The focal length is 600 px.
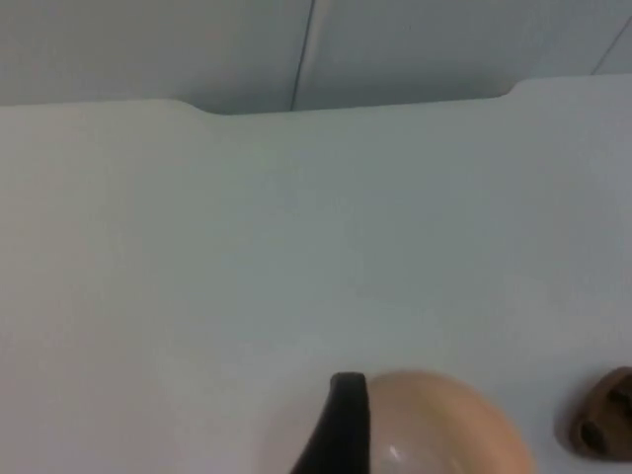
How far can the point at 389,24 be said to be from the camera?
0.615 m

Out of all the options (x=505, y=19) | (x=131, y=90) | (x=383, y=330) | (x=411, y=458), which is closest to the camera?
(x=411, y=458)

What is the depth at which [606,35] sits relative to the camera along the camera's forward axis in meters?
0.726

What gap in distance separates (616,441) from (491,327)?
0.127 meters

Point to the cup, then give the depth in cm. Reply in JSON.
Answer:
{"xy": [605, 426], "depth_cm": 48.5}

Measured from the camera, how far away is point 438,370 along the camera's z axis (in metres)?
0.491

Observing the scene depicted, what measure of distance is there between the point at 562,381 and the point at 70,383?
38.5 centimetres

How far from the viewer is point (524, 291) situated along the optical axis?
0.556 m

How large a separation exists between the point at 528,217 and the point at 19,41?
1.619 feet

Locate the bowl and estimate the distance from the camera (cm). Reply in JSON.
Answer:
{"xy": [434, 428], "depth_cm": 42.9}

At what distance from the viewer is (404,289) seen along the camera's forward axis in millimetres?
531

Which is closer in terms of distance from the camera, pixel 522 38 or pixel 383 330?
pixel 383 330

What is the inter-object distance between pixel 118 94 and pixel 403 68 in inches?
11.93

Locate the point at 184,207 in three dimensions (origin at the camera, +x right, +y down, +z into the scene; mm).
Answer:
(-120, -35, 536)

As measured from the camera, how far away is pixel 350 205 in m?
0.576

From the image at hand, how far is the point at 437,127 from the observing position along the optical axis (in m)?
0.667

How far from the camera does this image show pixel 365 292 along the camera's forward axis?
52.1cm

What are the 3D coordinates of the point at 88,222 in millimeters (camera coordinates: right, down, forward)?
(-193, -21, 508)

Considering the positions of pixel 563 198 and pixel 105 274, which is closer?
pixel 105 274
